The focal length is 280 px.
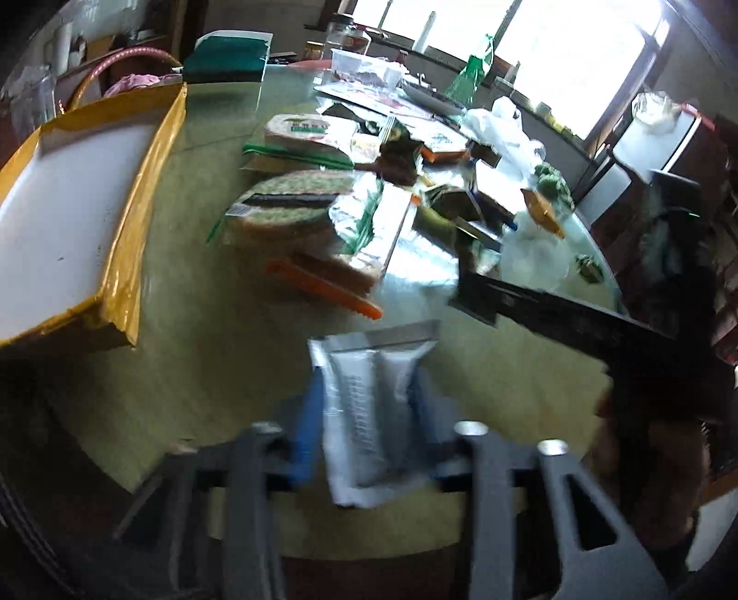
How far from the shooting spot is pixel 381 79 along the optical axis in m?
0.487

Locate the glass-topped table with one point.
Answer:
[222, 360]

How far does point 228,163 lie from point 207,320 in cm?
18.2

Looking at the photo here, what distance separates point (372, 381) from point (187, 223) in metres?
0.189

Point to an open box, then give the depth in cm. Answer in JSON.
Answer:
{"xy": [125, 259], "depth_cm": 9.2}

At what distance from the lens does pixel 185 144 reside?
0.786ft

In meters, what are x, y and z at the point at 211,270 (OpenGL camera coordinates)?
(-0.106, 0.024, -0.174)

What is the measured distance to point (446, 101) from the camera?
58.2 centimetres

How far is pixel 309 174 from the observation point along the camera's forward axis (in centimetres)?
16.7

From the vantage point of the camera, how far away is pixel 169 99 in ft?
0.644

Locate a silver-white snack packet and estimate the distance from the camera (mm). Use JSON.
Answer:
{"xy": [369, 406], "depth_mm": 111}

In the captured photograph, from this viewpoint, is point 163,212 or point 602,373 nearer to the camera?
point 163,212

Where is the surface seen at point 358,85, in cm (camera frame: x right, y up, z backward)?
(-1.5, 45.6, -46.1)

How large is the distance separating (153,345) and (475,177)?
34.8cm

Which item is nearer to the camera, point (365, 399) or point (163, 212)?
point (365, 399)

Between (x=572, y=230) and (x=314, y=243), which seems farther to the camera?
(x=572, y=230)

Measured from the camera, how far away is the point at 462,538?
4.4cm

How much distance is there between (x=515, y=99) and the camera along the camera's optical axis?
109.3 centimetres

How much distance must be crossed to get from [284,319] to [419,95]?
59.1 cm

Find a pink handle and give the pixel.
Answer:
(133, 51)

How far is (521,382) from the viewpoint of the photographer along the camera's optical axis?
20.6 cm
